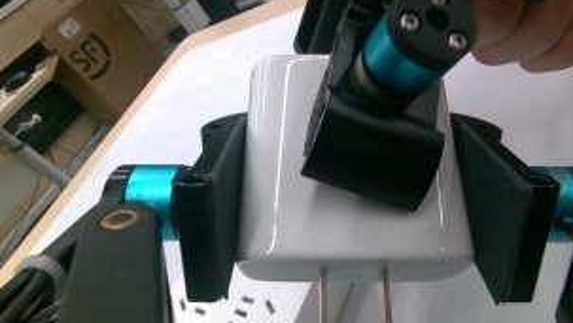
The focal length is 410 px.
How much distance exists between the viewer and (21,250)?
1.510 ft

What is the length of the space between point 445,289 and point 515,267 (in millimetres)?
120

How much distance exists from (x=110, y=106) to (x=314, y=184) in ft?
8.82

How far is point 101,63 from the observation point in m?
2.50

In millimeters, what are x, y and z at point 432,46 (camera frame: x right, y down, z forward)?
(28, -22, 76)

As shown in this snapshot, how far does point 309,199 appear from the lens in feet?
0.28

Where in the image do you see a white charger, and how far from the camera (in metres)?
[348, 199], 0.086 metres

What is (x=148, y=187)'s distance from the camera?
8.1 centimetres

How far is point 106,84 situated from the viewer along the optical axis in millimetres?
2514

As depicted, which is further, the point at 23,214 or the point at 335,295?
the point at 23,214

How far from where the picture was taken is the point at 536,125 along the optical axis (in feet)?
0.70

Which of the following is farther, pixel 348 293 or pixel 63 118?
pixel 63 118

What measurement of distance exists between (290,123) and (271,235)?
26 mm

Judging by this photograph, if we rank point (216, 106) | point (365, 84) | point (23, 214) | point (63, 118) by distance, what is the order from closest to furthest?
point (365, 84), point (216, 106), point (23, 214), point (63, 118)

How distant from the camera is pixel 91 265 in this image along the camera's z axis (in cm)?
5.9

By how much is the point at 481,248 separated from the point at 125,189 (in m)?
0.07

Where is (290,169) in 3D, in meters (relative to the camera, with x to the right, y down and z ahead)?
(0.001, 0.002, 0.089)

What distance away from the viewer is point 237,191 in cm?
8.9

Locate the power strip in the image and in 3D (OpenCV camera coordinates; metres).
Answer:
[235, 320], at (-0.023, 0.073, 0.195)
